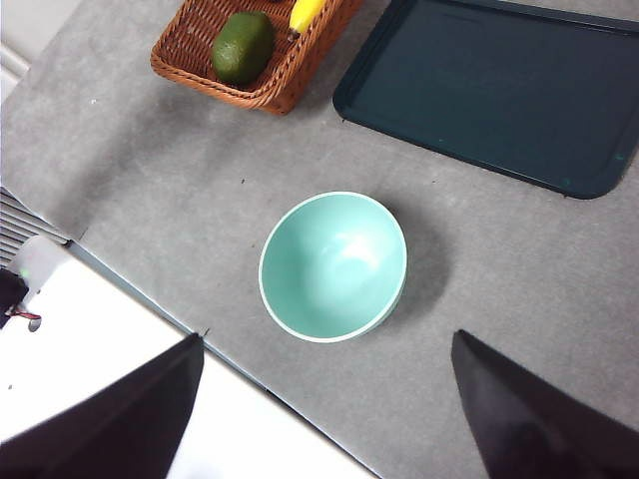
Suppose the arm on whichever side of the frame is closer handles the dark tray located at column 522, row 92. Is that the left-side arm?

no

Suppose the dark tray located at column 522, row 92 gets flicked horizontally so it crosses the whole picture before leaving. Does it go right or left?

left

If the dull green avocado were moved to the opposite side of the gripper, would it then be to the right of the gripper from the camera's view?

yes

